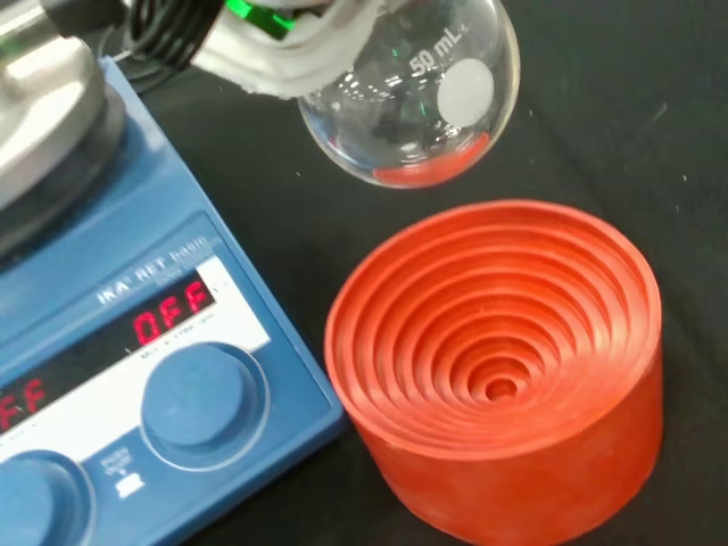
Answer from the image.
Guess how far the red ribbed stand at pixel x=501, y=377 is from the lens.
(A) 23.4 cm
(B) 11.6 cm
A
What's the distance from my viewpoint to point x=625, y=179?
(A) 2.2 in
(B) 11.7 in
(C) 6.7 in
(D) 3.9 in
B
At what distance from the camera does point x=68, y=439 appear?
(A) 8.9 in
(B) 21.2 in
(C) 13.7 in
A
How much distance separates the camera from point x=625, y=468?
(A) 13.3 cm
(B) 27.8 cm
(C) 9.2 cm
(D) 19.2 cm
D
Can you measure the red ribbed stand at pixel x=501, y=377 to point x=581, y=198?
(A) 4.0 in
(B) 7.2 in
A
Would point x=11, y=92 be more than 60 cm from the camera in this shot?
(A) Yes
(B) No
B
